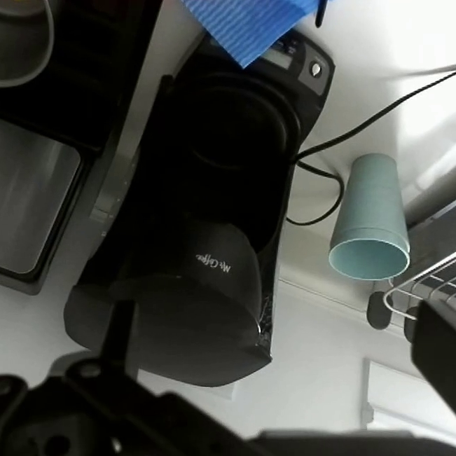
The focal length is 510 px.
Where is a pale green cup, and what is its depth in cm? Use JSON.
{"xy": [369, 204], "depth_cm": 59.7}
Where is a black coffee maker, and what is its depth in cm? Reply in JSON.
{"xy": [190, 280], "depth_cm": 42.7}
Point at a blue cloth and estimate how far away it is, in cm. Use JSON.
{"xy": [250, 24], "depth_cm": 51.1}
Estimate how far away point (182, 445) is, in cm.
8.4
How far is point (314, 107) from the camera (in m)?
0.563
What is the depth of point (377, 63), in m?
0.547
